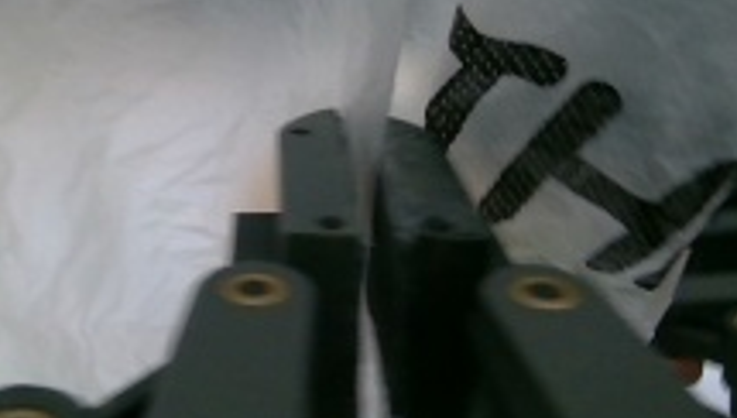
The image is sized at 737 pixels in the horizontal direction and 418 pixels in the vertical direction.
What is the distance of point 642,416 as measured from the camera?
0.061m

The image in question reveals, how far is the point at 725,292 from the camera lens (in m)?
0.207

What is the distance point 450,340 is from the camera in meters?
0.084

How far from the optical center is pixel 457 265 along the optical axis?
0.082 meters

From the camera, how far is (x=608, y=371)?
0.218ft

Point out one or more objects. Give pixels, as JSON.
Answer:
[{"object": "clear plastic bag", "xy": [66, 46]}]

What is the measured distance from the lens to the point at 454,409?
0.280 feet

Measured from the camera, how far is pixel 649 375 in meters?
0.066

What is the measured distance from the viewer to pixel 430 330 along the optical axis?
0.274 ft
